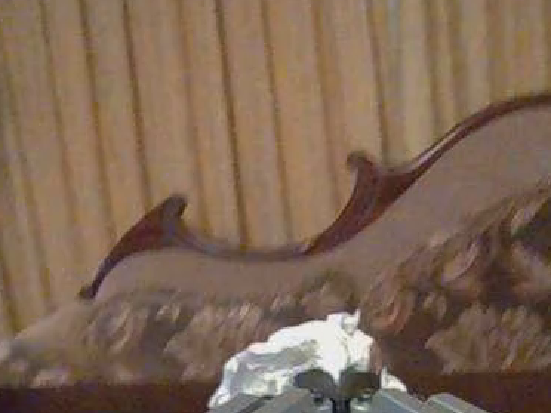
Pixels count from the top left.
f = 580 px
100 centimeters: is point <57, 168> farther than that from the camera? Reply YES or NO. YES.
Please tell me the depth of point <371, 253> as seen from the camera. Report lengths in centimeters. Roughly 161.4 centimeters.
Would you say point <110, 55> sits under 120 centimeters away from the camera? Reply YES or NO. NO.
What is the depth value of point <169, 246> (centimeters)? Roughly 176.6 centimeters.
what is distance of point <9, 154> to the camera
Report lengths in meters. Roughly 2.412 meters.
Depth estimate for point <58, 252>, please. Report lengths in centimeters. Roughly 244.3 centimeters.
